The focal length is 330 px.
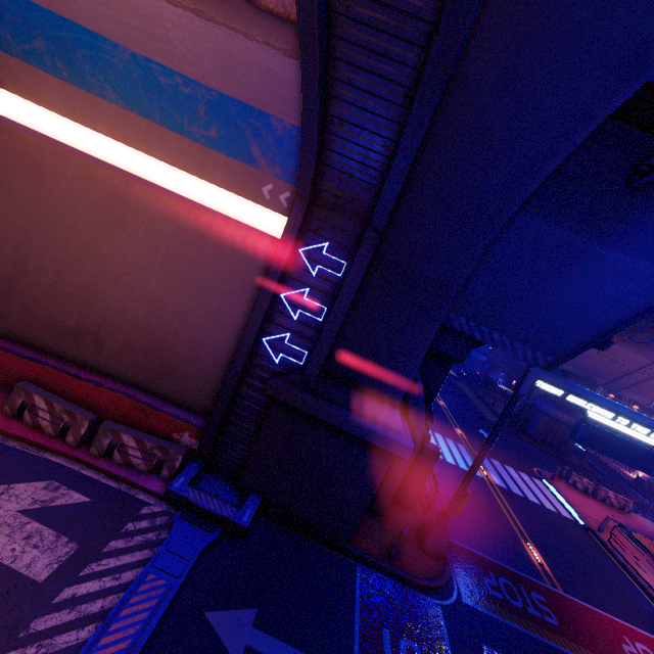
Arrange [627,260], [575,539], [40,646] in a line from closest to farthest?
[40,646], [627,260], [575,539]

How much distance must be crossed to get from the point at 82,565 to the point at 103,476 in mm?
2540

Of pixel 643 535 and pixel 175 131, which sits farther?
pixel 643 535

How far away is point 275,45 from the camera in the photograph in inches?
244

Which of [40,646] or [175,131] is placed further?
[175,131]

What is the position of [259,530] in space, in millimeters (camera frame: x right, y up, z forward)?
(-1966, -5898, 9461)

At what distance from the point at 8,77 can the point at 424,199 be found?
447 inches

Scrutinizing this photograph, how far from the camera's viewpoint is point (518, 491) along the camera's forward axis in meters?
19.7

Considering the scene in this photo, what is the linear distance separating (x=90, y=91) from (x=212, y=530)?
39.6 feet

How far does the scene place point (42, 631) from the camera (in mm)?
5715

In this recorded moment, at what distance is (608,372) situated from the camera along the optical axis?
96.1 feet

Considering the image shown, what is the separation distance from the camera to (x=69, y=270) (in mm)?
10242

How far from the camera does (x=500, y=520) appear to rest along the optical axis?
1559 centimetres

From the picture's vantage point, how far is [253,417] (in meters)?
10.2

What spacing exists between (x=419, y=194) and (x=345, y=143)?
212cm

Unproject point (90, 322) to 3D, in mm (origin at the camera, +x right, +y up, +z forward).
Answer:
(-7653, 149, 10578)

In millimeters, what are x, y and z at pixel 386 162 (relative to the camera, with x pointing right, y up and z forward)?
(1343, 3683, 7344)

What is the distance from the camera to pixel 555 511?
19.1m

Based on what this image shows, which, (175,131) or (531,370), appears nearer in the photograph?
(175,131)

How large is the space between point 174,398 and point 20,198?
7.47 meters

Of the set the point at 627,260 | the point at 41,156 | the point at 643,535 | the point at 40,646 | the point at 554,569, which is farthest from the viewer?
the point at 643,535

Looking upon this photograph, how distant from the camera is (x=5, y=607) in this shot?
5.80 meters

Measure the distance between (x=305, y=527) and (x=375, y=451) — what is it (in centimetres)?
332
